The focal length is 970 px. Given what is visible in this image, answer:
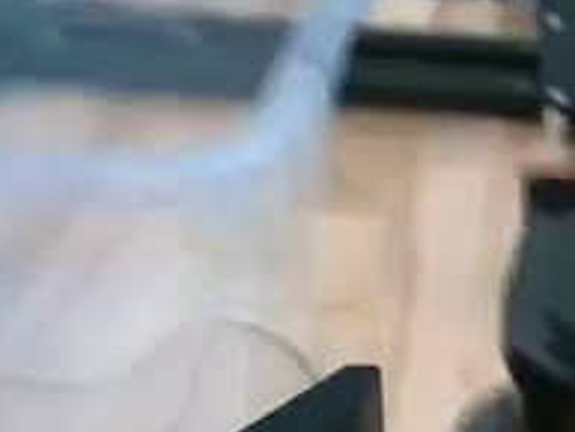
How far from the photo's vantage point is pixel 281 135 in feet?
0.676

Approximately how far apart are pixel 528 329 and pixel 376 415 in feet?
0.077

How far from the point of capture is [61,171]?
200 millimetres

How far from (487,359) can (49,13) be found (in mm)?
204

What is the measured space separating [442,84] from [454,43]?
0.050m

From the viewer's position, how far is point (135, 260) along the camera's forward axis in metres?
0.217

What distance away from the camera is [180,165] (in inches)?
7.84

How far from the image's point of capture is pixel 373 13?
2.155 ft

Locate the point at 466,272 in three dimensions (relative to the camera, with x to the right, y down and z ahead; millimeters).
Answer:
(77, 24, 409)

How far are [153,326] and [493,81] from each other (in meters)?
0.346

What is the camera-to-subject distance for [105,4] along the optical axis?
14.56 inches

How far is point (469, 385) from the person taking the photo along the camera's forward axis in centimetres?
35.0

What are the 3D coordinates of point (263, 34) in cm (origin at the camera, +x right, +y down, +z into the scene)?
(-0.7, -6.5, 35.8)

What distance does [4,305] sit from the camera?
0.232 meters

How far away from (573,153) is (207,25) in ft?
0.715

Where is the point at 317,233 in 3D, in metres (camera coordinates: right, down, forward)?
(0.015, 0.008, 0.440)

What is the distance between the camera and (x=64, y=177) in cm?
19.9
